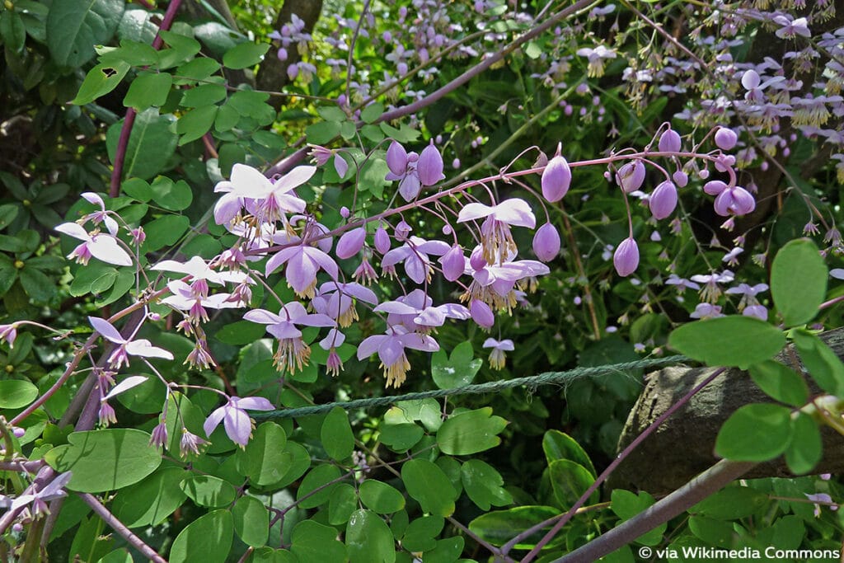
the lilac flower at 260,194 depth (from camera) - 230 millimetres
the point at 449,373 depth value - 309 millimetres
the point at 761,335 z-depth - 187 millimetres
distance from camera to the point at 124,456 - 254 millimetres
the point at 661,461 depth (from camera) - 325 millimetres
